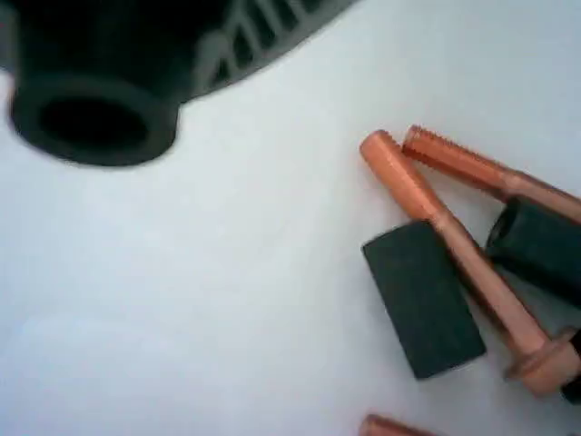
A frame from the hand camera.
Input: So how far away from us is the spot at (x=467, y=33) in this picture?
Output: 0.198 m
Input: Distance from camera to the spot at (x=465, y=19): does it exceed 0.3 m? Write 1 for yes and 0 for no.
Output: 0
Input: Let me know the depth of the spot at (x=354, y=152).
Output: 0.211 m
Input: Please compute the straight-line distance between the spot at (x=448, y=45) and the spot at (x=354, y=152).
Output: 0.066 m
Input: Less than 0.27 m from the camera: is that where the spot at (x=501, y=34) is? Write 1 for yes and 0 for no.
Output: 1
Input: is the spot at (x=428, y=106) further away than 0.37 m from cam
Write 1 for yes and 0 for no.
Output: 0
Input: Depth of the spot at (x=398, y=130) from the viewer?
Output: 0.210 m
